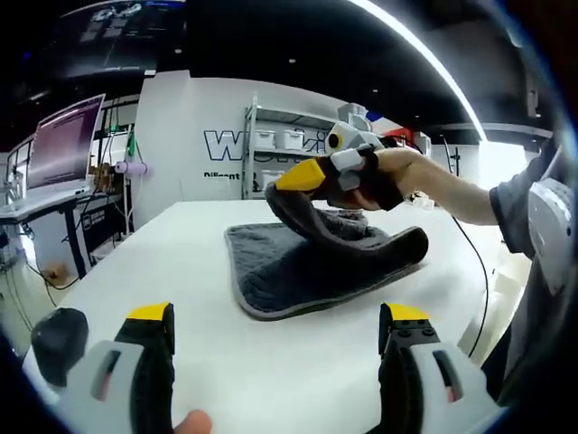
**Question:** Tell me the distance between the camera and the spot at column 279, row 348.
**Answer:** The spot at column 279, row 348 sits about 0.14 metres away.

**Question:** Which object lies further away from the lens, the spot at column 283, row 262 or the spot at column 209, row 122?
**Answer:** The spot at column 209, row 122 is the more distant one.

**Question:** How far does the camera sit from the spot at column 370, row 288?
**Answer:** The spot at column 370, row 288 sits about 0.23 metres away.

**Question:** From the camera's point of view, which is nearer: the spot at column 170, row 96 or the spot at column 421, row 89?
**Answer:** Going with the spot at column 170, row 96.

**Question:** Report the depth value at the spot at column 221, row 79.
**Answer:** Its depth is about 2.48 metres.

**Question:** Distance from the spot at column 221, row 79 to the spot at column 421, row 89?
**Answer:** Approximately 4.06 metres.

